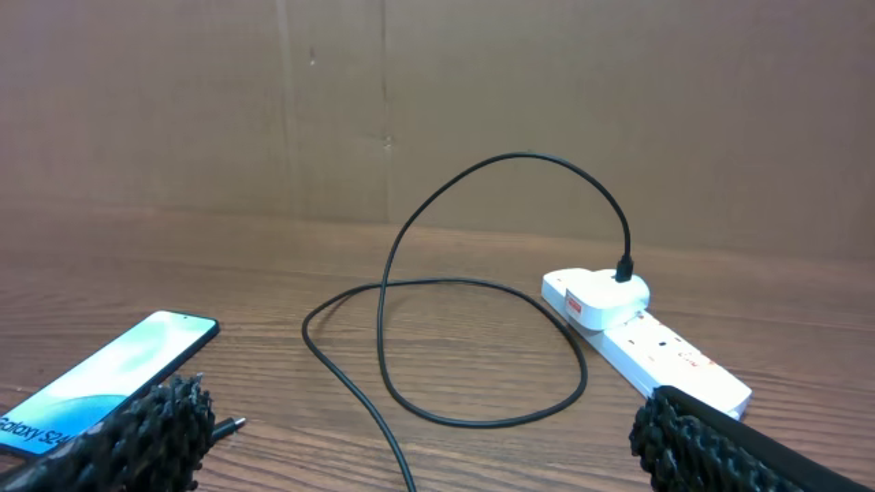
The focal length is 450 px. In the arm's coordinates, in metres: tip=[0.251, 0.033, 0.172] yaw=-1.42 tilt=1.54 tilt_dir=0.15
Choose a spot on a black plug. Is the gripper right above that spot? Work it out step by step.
Black plug: pixel (628, 271)
Spot straight below the gripper: below the image
Gap right in the image ≈ 0.170 m
Gap up in the image ≈ 0.269 m
Image right, in the arm's axes = (cos(yaw), sin(yaw)) = (cos(-1.42), sin(-1.42)) = (0.150, -0.989)
Image up, in the arm's axes = (-sin(yaw), cos(yaw)) = (0.989, 0.150)
Move = gap right × image right + gap up × image up = 0.170 × (0.150, -0.989) + 0.269 × (0.989, 0.150) = (0.292, -0.128) m
Goal = tip + move = (0.251, 0.033) + (0.292, -0.128) = (0.543, -0.095) m
Distance to move = √(0.292² + (-0.128)²) = 0.319 m
Lined up (within 0.02 m)? 0.319 ≥ 0.02, so no
